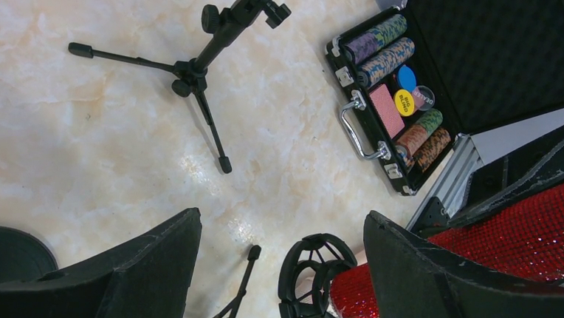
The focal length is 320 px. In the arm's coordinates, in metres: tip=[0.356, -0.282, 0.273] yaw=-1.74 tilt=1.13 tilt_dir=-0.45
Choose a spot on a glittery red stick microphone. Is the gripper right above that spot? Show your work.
Glittery red stick microphone: at (527, 243)
Where the gripper would land: (164, 229)
Gap right in the image ≈ 0.092 m
Gap up in the image ≈ -0.011 m
Image right, in the arm's axes = (cos(yaw), sin(yaw)) = (cos(-1.74), sin(-1.74)) = (-0.168, -0.986)
Image up, in the arm's axes = (-sin(yaw), cos(yaw)) = (0.986, -0.168)
Move = gap right * image right + gap up * image up = 0.092 * (-0.168, -0.986) + (-0.011) * (0.986, -0.168) = (-0.026, -0.089) m
New position = tip + move = (0.356, -0.282) + (-0.026, -0.089) = (0.330, -0.371) m
Length of the move = sqrt((-0.026)^2 + (-0.089)^2) = 0.093 m
Lined up (within 0.02 m)? 0.093 >= 0.02, so no
